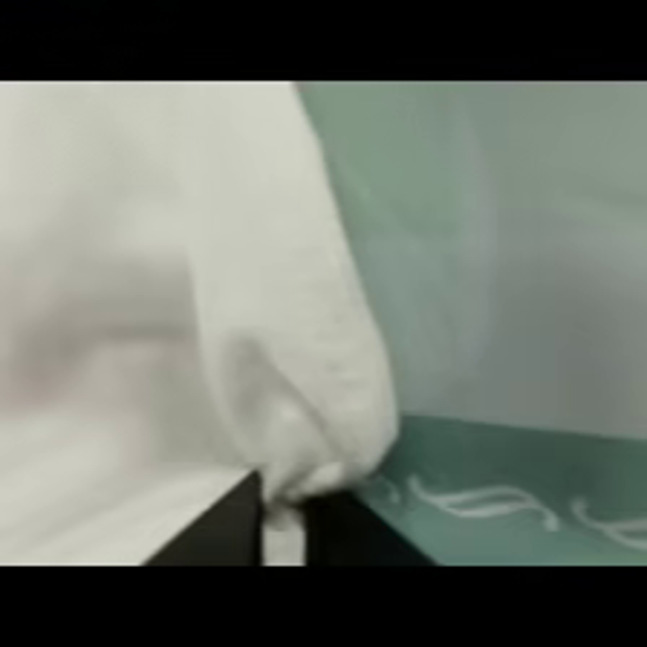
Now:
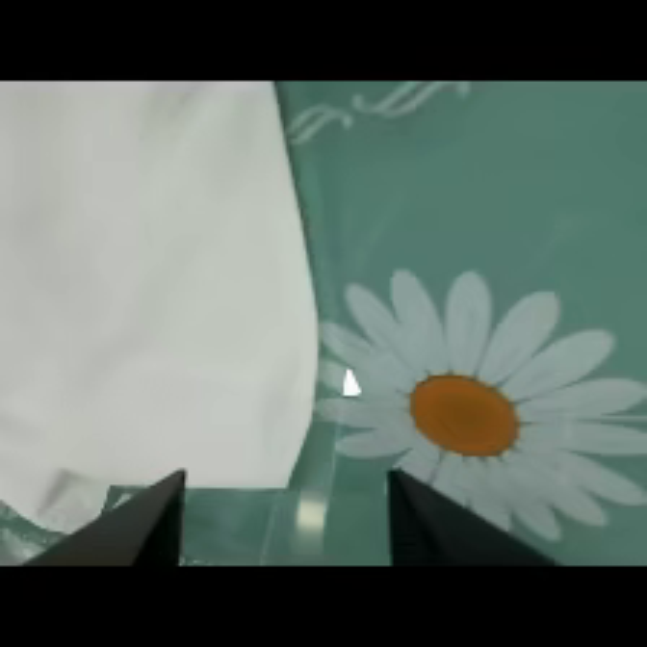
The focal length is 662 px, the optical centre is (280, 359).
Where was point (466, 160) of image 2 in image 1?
out of view
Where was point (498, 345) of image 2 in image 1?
out of view
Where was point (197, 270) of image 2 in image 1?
out of view
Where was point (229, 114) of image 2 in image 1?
out of view
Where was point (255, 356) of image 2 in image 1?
out of view
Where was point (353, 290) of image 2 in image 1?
out of view
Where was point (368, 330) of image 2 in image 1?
out of view
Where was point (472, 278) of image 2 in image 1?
out of view
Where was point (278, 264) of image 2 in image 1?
out of view
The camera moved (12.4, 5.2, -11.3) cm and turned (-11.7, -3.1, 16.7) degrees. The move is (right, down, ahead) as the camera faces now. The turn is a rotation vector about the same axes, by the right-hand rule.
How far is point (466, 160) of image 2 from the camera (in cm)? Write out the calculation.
Same point in image 1: out of view, so can't triangulate
Estimated depth: about 19.7 cm
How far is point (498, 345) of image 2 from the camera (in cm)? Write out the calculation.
Same point in image 1: out of view, so can't triangulate
Estimated depth: about 22.9 cm
